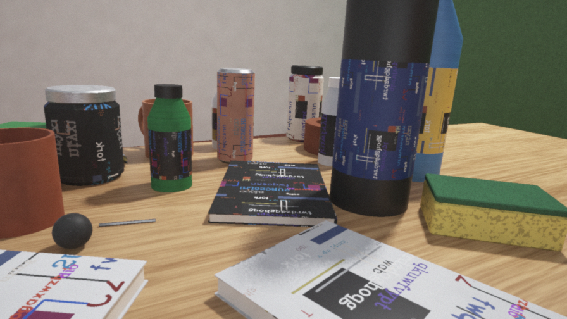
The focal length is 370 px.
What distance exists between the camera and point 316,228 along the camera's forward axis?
31.3 cm

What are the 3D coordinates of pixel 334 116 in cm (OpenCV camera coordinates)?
(7.3, -6.1, 52.7)

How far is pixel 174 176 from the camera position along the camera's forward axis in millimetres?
413

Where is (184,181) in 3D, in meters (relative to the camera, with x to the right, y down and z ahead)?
(-0.114, 0.025, 0.422)

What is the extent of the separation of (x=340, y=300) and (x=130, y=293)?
13.2cm

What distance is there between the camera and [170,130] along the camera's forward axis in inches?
15.64

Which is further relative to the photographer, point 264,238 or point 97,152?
point 97,152

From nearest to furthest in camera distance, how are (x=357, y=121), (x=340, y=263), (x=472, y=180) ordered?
1. (x=340, y=263)
2. (x=357, y=121)
3. (x=472, y=180)

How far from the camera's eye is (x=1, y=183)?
29.1 centimetres

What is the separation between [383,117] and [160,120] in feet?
0.761

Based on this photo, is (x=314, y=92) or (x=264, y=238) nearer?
(x=264, y=238)

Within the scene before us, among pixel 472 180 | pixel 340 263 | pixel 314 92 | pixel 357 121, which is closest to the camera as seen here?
pixel 340 263

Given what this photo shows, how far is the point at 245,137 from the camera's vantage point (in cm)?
52.5

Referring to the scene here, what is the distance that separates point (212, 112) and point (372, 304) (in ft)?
1.465

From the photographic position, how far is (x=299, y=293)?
0.742ft

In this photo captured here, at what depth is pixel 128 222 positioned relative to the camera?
0.336m

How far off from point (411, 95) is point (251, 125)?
246 millimetres

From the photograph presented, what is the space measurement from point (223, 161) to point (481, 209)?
336 millimetres

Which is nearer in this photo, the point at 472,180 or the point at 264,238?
the point at 264,238

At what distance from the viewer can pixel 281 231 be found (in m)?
0.337

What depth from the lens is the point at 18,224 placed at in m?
0.303

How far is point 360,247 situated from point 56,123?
1.124ft

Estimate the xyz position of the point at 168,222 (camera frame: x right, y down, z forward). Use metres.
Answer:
(-0.108, 0.059, 0.344)
